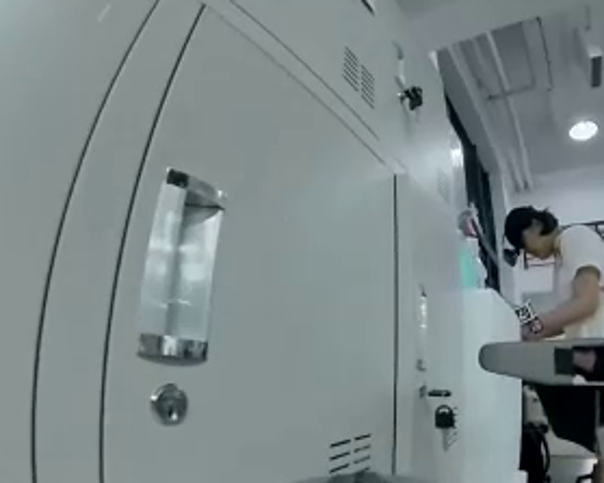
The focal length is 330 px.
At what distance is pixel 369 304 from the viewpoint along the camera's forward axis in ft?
1.044

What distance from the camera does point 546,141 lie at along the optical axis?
5.062 m

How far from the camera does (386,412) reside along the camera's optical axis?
0.301 m

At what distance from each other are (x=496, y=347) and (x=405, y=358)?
0.475 ft

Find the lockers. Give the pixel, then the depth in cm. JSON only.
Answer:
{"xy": [286, 349], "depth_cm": 22.4}

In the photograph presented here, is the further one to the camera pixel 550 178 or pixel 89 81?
pixel 550 178

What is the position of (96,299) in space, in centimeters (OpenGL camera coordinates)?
(-9.8, -2.4, -14.5)

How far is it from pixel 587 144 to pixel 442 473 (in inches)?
265.98

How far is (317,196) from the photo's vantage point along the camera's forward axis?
0.952 feet

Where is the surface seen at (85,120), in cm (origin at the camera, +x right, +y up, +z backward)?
(-11.2, 6.6, -16.0)

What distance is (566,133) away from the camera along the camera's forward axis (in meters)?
4.688

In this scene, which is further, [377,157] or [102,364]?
[377,157]

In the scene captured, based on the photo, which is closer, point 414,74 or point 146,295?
point 146,295

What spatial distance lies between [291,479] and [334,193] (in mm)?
247

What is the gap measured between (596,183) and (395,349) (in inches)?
261.12

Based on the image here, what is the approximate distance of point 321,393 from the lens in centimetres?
23.8

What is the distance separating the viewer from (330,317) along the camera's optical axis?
26.9 centimetres

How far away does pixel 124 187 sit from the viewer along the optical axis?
0.169 m
